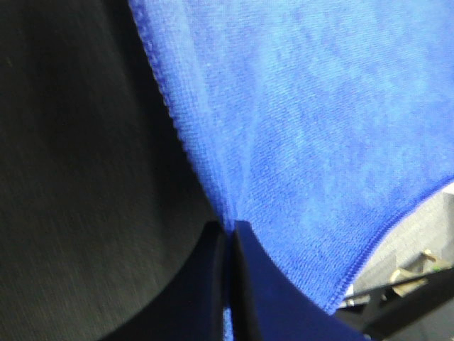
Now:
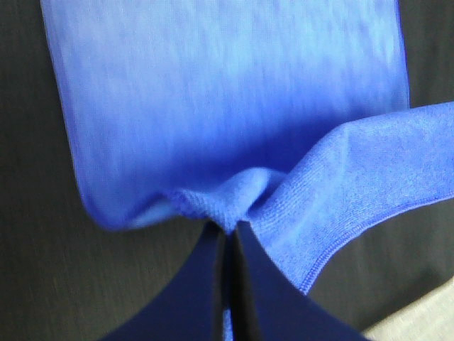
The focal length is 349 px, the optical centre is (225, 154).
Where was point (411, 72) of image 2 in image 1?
out of view
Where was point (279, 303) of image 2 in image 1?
on the gripper
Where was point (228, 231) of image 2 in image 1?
on the gripper
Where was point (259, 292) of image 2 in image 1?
on the gripper
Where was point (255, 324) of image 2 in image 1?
on the gripper
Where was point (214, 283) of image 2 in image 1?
on the gripper
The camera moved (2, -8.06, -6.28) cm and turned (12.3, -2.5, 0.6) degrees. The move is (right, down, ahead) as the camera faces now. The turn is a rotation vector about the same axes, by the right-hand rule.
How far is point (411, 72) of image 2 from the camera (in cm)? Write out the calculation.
In image 1: out of view, so can't triangulate
Estimated depth: about 38.4 cm
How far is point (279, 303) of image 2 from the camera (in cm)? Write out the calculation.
In image 1: it moves with the camera, so can't triangulate
Estimated depth: about 7.1 cm
